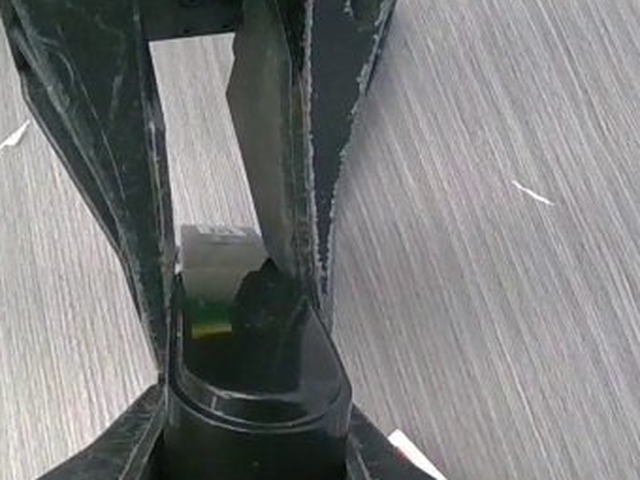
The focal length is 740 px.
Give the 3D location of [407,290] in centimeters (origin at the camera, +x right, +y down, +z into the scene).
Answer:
(4.5, 2.7, 38.7)

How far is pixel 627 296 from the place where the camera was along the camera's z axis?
1.272 ft

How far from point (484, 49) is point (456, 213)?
107mm

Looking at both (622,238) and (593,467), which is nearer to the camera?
(593,467)

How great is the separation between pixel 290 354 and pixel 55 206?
0.326 m

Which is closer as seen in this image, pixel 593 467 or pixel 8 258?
pixel 593 467

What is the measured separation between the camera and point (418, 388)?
1.199ft

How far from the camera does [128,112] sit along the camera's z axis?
127 mm

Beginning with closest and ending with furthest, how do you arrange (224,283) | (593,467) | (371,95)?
(224,283)
(593,467)
(371,95)

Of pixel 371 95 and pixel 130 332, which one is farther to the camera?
pixel 371 95

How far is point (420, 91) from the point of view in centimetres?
43.7

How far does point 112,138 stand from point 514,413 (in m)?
0.287

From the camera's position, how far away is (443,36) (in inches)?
17.81

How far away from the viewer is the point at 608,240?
40.1 centimetres

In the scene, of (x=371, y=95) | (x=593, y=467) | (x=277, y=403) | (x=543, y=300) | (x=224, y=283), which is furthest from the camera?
(x=371, y=95)

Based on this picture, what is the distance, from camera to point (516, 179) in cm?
41.4

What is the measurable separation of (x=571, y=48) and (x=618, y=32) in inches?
1.17

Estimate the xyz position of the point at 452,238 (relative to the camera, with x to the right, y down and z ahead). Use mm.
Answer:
(70, 0, 399)

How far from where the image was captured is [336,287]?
387 millimetres

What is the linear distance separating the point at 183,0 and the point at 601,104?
0.327 meters

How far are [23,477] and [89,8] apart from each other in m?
0.295

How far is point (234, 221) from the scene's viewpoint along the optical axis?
1.318ft

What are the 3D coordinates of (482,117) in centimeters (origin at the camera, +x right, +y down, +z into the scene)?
(9.0, -6.7, 43.0)
